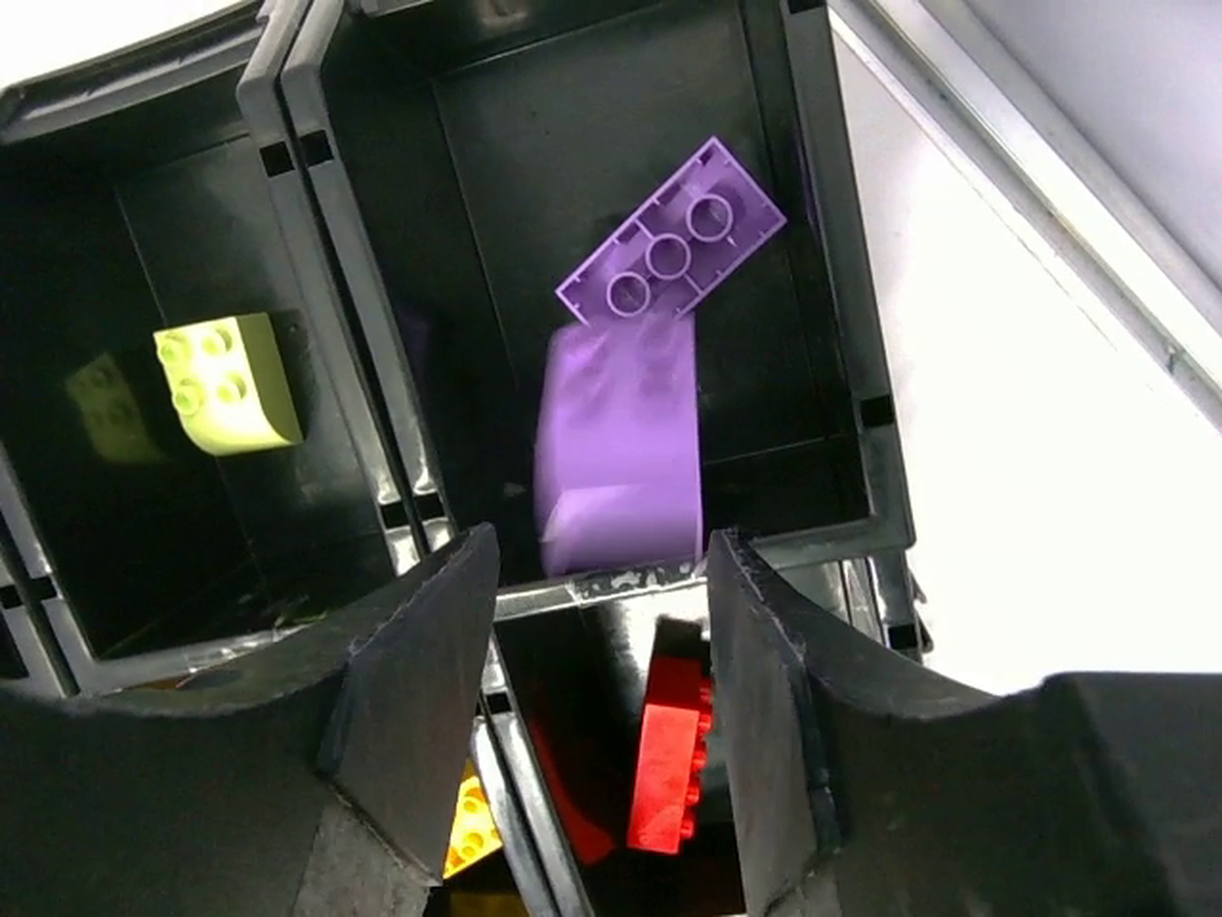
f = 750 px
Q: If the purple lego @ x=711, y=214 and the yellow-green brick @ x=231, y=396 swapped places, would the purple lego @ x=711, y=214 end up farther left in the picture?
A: yes
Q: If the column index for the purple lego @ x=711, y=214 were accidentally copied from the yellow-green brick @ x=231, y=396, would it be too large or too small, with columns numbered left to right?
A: too small
